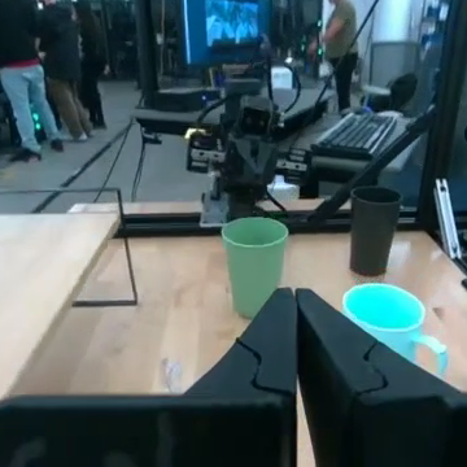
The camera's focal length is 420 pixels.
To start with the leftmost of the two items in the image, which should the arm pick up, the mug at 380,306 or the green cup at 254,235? The green cup.
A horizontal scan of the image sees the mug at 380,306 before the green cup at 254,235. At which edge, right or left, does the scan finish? Left.
